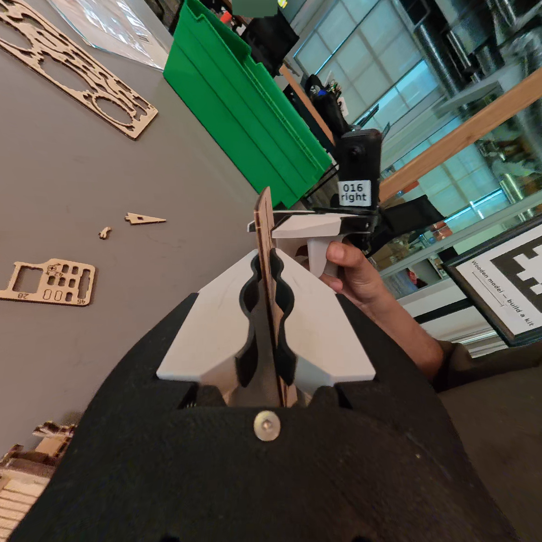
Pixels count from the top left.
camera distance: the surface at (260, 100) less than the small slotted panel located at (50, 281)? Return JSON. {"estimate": false}
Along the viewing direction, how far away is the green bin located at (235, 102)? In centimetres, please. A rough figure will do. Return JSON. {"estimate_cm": 33}
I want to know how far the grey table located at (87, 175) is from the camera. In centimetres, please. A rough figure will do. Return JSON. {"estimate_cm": 18}
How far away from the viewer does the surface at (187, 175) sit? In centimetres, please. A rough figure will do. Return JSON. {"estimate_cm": 27}
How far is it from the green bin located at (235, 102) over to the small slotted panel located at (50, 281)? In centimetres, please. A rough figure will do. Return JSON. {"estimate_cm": 33}
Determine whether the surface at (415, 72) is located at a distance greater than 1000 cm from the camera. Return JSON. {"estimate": false}
